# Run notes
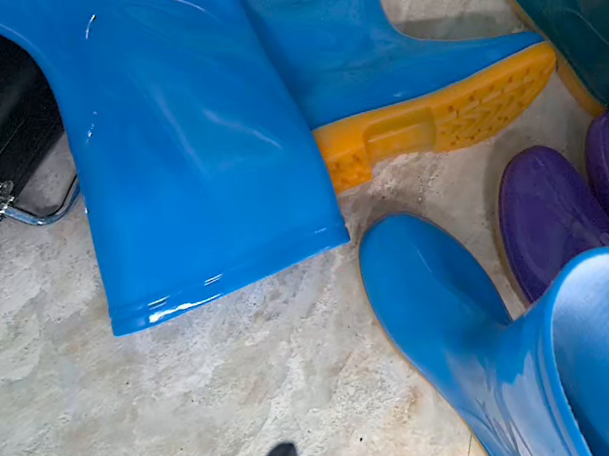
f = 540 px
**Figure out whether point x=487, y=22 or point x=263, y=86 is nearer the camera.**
Point x=263, y=86

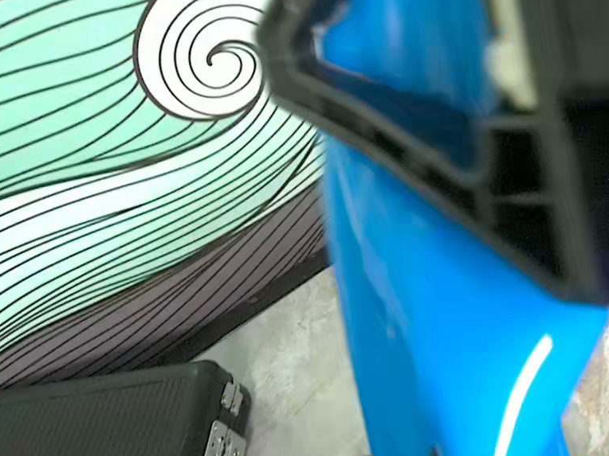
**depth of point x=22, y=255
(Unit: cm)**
46.8 centimetres

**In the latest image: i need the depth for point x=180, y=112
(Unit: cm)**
43.8 centimetres

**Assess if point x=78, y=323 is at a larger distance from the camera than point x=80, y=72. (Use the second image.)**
Yes

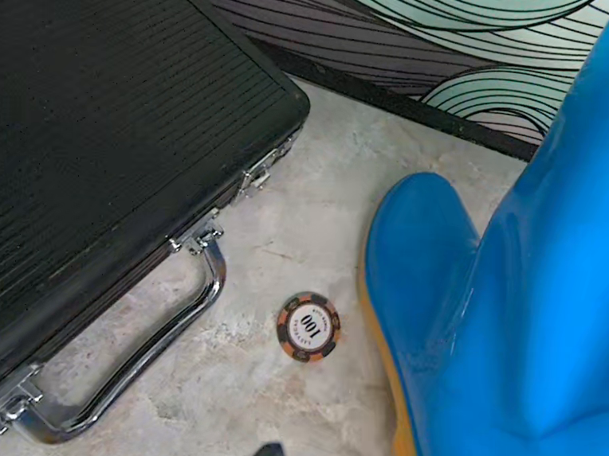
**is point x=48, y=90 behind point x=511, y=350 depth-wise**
Yes

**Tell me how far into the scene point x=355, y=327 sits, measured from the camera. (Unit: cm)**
37.8 centimetres

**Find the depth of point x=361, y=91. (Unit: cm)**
47.8 centimetres

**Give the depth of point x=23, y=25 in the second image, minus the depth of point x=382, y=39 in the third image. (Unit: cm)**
-7.5 centimetres

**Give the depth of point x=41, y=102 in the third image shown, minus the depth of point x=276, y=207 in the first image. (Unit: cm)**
-8.1 centimetres

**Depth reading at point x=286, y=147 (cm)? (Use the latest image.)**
37.4 centimetres

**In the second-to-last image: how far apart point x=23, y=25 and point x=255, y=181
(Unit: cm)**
18.7 centimetres

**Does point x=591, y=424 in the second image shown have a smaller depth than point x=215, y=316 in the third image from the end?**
Yes

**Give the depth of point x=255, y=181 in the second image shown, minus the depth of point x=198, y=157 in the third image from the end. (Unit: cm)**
9.8 centimetres

